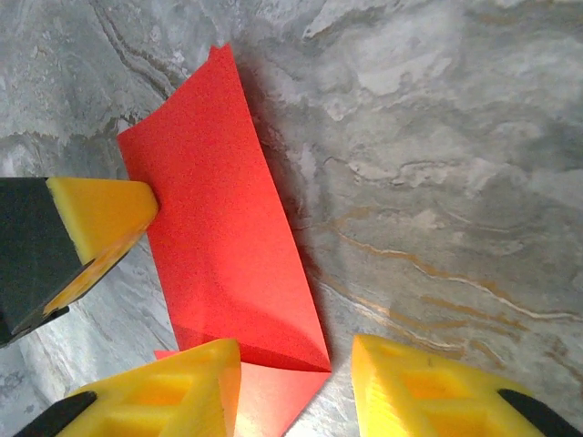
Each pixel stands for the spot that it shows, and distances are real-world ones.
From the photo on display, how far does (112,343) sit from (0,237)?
163mm

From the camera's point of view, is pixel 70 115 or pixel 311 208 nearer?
pixel 311 208

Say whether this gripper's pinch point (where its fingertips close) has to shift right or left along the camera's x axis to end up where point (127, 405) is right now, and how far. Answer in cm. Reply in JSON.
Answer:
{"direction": "left", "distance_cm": 3.0}

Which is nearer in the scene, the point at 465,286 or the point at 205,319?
the point at 465,286

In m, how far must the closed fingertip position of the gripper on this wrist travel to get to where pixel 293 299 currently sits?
0.03

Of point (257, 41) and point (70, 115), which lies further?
point (70, 115)

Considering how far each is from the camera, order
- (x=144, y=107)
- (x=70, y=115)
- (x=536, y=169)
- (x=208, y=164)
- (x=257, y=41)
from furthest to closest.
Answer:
1. (x=70, y=115)
2. (x=144, y=107)
3. (x=208, y=164)
4. (x=257, y=41)
5. (x=536, y=169)

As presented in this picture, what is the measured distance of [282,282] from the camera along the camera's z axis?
0.385 ft

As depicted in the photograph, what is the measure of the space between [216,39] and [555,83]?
0.09 m

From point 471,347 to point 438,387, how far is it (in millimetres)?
19

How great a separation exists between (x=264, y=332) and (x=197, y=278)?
0.128 feet

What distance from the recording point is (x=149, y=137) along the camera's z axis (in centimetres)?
14.7

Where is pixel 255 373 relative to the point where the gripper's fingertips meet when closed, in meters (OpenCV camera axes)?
(-0.016, 0.025, 0.046)

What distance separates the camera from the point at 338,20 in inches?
3.33

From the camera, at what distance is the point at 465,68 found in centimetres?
7.0

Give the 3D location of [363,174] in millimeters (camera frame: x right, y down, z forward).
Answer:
(18, -11, 91)

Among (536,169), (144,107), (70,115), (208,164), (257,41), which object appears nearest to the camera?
(536,169)

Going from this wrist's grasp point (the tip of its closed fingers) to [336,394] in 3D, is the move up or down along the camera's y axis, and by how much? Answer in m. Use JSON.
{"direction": "down", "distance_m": 0.024}

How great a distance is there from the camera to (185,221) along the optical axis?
0.471 feet

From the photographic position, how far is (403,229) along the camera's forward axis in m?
0.09

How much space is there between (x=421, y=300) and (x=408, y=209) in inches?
0.94

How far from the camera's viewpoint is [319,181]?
0.10 metres

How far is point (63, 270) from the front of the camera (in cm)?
12.7

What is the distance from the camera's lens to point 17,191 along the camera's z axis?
0.407ft

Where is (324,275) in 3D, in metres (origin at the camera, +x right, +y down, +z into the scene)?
(0.010, 0.017, 0.109)

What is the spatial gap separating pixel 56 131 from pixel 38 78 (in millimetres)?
33

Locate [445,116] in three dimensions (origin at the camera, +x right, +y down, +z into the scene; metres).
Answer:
(0.033, -0.022, 0.075)
